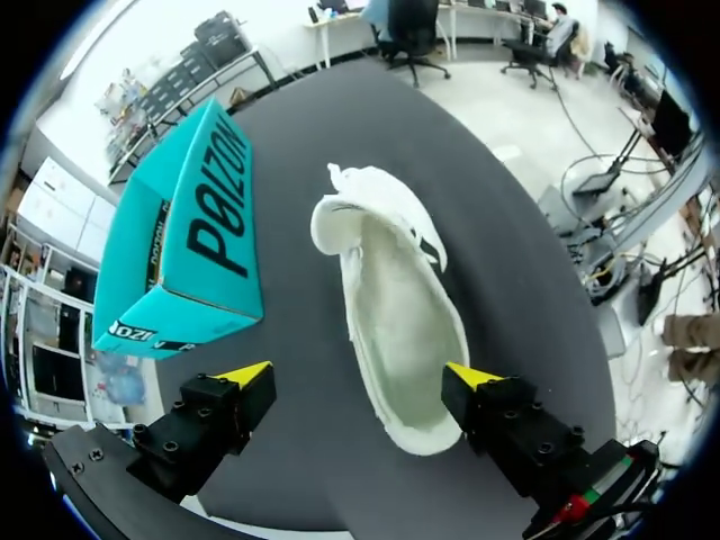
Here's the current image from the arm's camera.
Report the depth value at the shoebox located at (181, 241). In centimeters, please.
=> 17.8 cm.
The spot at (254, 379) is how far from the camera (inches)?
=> 3.3 in.
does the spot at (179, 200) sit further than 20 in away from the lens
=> No.
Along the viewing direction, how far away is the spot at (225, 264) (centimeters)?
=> 24.2 cm.
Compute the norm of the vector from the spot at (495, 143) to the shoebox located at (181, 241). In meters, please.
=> 1.686 m.
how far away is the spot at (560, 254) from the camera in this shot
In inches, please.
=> 8.9 in.
